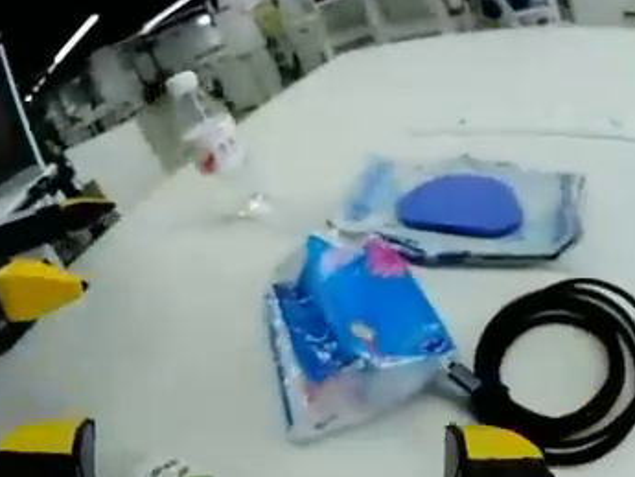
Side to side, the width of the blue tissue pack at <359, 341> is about 0.108 m.
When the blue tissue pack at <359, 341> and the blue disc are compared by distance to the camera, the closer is the blue tissue pack.
